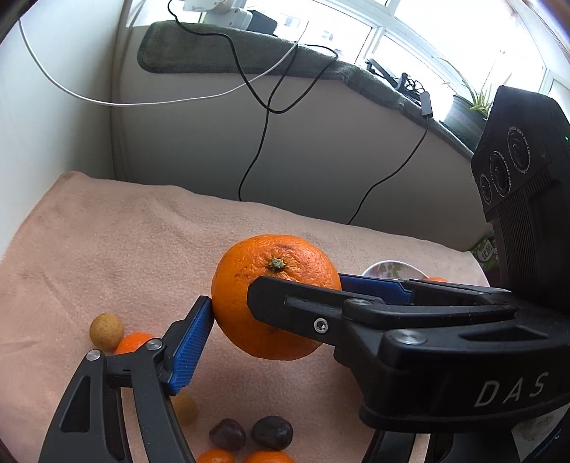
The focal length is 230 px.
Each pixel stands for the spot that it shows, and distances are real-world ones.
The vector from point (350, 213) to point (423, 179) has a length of nineteen centimetres.
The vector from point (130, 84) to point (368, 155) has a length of forty-three centimetres.
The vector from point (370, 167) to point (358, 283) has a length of thirty-three centimetres.
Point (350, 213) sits forty-seven centimetres from the camera.
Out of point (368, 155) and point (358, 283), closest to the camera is point (358, 283).
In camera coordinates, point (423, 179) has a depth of forty-three centimetres.
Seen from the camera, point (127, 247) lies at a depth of seventeen centimetres.
